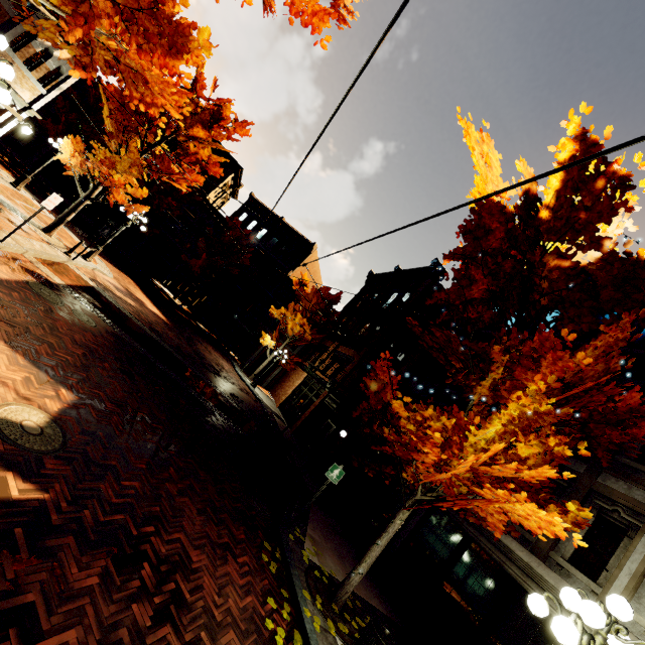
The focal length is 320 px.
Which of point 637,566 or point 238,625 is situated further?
point 637,566

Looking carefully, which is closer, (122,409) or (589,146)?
(589,146)

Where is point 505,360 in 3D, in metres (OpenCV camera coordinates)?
(3.48, 0.72, 6.14)

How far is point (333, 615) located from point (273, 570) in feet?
4.90

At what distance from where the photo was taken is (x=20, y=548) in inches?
127

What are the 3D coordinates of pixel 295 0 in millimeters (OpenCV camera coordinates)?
(-457, -5515, 5523)

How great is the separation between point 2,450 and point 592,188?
953cm

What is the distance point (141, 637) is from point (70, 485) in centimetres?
207

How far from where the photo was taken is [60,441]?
4816mm

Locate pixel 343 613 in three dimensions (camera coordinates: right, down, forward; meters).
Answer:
(0.44, 6.15, 6.82)

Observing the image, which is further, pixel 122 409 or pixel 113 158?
pixel 113 158

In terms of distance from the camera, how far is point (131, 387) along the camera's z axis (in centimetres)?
826

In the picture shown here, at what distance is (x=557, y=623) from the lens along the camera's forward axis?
3.49 metres

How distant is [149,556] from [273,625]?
7.86 feet

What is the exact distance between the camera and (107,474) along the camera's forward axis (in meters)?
5.04

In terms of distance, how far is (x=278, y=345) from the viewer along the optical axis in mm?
28688

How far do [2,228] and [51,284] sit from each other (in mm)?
2601

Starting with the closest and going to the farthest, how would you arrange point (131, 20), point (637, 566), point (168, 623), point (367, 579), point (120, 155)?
1. point (168, 623)
2. point (131, 20)
3. point (637, 566)
4. point (367, 579)
5. point (120, 155)

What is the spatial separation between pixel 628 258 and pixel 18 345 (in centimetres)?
1092

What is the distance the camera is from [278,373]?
98.0ft

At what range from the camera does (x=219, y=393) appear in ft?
49.2

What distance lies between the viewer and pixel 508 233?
279 inches

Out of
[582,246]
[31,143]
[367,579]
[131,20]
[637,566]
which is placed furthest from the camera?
[31,143]
